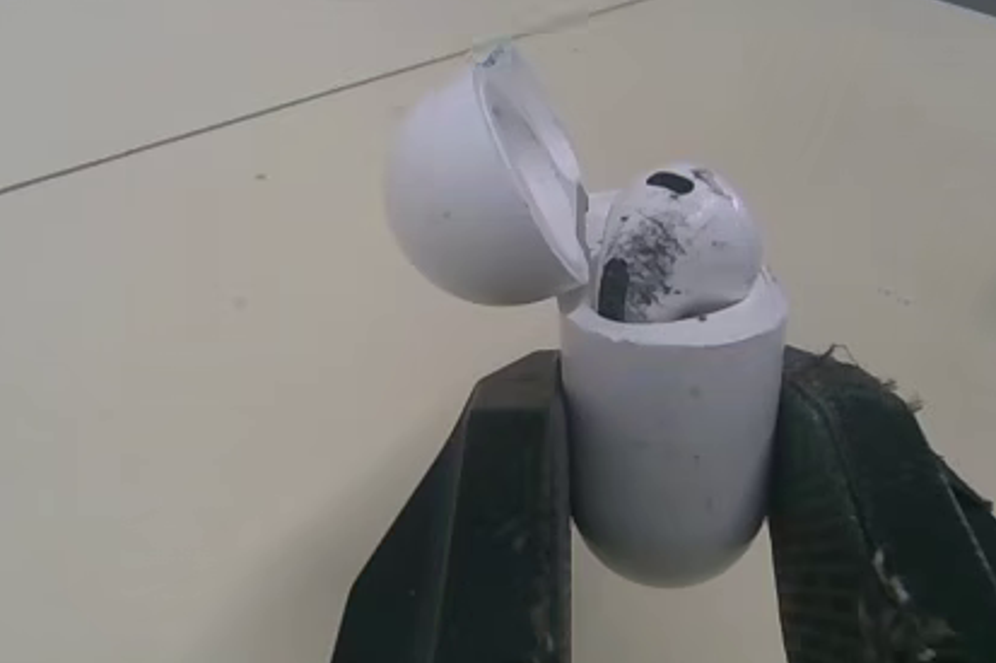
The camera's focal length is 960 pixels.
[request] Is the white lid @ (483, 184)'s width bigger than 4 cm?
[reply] No.
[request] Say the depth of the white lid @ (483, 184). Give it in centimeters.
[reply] About 7.3 cm.
